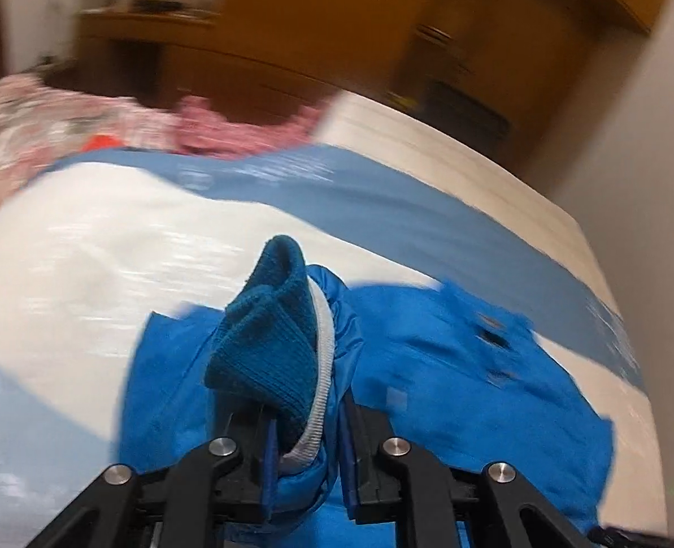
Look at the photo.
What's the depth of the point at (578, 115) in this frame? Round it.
175 cm
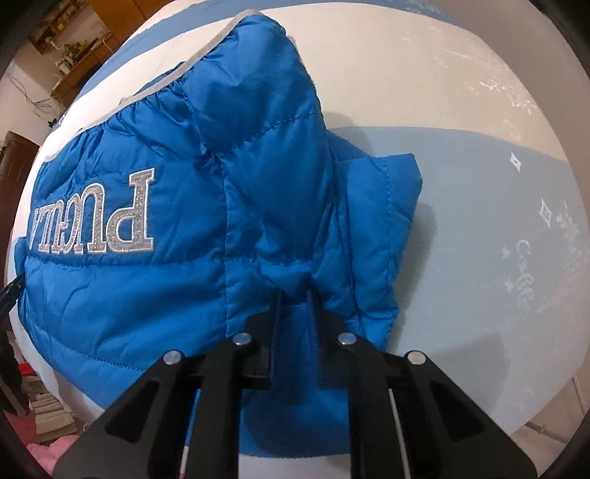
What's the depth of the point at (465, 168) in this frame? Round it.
12 cm
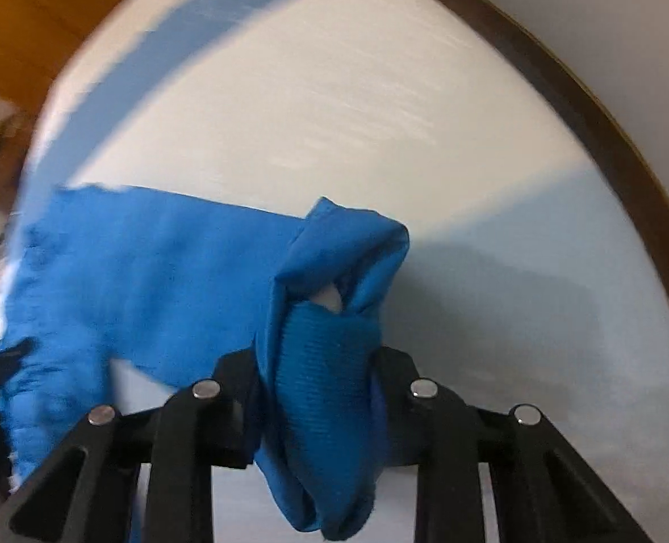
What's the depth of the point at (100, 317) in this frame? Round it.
29 cm
